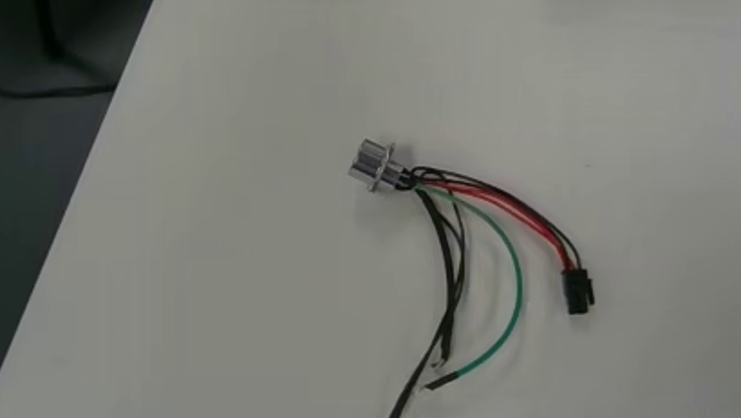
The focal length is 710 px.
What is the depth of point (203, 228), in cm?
47.8
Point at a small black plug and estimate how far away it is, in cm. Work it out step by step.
Pixel: (577, 290)
Endpoints: (575, 267), (582, 314)
Size in pixels = √((582 − 575)² + (314 − 267)²) = 48 px
Real size ≈ 2.7 cm
Depth = focal length × real size ÷ size in pixels = 710 × 2.7 ÷ 48 = 39.9 cm
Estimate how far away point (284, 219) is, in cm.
47.3
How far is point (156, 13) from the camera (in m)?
0.574
